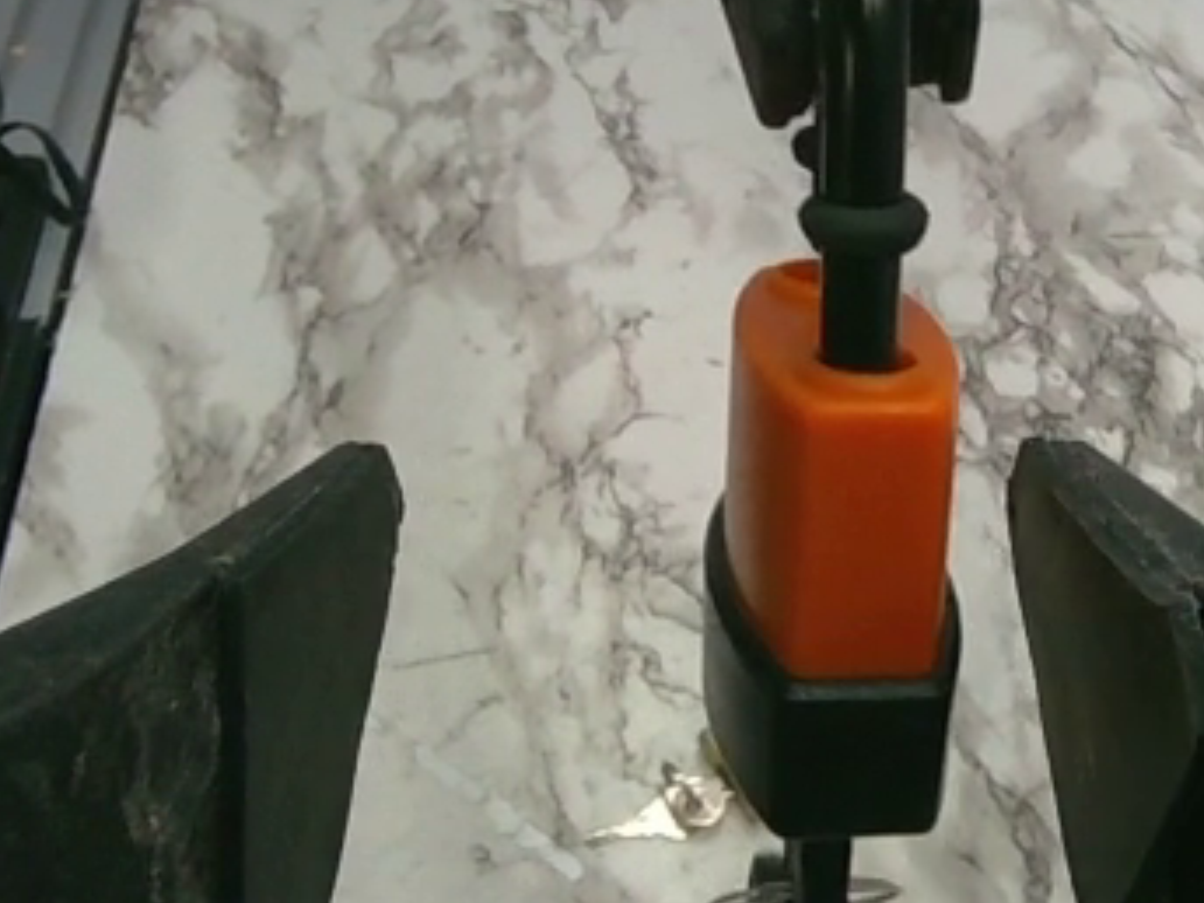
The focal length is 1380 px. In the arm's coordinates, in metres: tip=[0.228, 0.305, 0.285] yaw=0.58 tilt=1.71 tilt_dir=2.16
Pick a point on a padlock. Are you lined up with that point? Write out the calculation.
Padlock: pixel (845, 446)
Going straight down, the gripper lands at: (706, 462)
Gap right in the picture ≈ 0.009 m
Gap up in the picture ≈ -0.024 m
Picture right, in the arm's axes = (cos(yaw), sin(yaw)) = (cos(0.58), sin(0.58)) = (0.836, 0.548)
Picture up, in the arm's axes = (-sin(yaw), cos(yaw)) = (-0.548, 0.836)
Move = gap right · picture right + gap up · picture up = 0.009 · (0.836, 0.548) + (-0.024) · (-0.548, 0.836) = (0.021, -0.015) m
New position = tip + move = (0.228, 0.305) + (0.021, -0.015) = (0.249, 0.290) m
Length of the move = √(0.021² + (-0.015)²) = 0.026 m
Lined up (within 0.02 m)? 0.026 ≥ 0.02, so no
